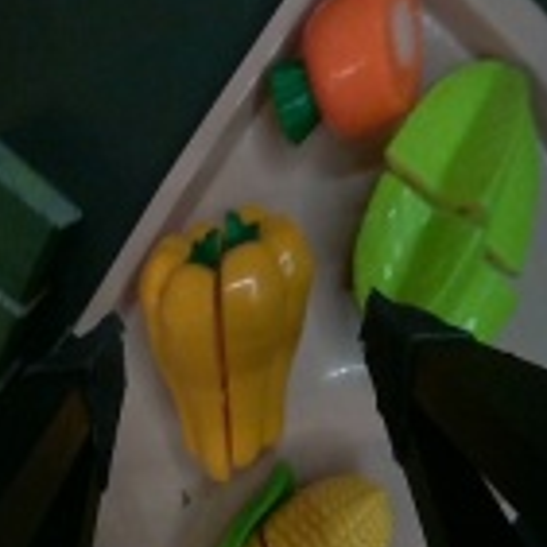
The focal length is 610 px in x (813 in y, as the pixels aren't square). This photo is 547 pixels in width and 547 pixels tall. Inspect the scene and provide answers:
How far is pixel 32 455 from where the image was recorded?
8.4 cm

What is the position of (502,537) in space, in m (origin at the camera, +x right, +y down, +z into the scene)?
(0.041, 0.036, 0.115)

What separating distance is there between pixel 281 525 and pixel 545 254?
0.366ft

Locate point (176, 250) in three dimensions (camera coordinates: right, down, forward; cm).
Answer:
(-2.8, -0.5, 17.1)

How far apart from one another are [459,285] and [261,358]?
5.5cm

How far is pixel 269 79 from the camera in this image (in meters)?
0.187

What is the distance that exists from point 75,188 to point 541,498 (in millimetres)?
152

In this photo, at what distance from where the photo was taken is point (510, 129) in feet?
0.567

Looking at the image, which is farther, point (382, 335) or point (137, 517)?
point (137, 517)

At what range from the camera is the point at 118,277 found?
0.615ft

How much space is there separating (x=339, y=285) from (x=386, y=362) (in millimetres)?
71

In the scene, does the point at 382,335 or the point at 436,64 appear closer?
the point at 382,335

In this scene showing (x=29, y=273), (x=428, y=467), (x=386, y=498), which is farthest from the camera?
(x=386, y=498)

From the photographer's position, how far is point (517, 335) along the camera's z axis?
0.705 feet

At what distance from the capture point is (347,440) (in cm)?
21.1

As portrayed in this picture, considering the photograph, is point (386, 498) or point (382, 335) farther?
point (386, 498)

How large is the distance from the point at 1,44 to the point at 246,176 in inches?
3.29

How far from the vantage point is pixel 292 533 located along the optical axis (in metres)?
0.186

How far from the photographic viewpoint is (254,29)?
19.4 centimetres

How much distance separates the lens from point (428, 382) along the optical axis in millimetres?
114

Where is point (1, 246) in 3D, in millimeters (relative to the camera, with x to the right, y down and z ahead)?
(-74, -6, 160)

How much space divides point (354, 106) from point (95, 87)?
0.268 ft

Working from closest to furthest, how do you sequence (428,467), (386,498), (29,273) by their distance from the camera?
1. (428,467)
2. (29,273)
3. (386,498)
